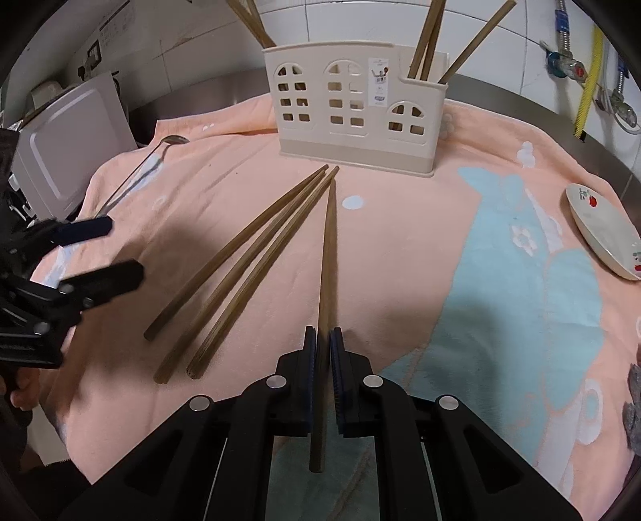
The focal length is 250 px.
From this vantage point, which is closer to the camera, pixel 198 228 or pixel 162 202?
pixel 198 228

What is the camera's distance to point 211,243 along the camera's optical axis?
19.1 centimetres

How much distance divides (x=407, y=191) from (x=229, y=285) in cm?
18.1

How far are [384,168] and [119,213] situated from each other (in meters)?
0.347

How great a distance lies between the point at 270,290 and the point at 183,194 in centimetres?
18.6

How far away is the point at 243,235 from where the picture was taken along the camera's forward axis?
19.1cm

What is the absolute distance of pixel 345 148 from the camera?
244 millimetres

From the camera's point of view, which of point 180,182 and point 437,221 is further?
point 180,182

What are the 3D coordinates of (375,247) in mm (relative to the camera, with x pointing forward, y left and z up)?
(176, -41, 18)

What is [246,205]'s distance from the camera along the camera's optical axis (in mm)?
220

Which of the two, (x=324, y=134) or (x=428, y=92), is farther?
(x=324, y=134)

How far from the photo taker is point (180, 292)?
0.160 meters

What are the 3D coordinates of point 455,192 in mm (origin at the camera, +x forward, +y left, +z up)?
(219, -140, 82)

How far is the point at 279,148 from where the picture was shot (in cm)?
29.8

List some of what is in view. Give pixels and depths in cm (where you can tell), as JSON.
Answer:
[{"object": "white appliance", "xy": [68, 160]}, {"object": "peach towel", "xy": [400, 241], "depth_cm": 17.9}, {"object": "small white plate", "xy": [601, 233]}, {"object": "cream utensil holder", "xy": [352, 116], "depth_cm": 21.3}]

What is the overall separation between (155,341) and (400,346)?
15.8 centimetres

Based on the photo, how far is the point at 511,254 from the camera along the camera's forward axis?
16.3 centimetres

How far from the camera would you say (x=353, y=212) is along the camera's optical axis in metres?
0.203
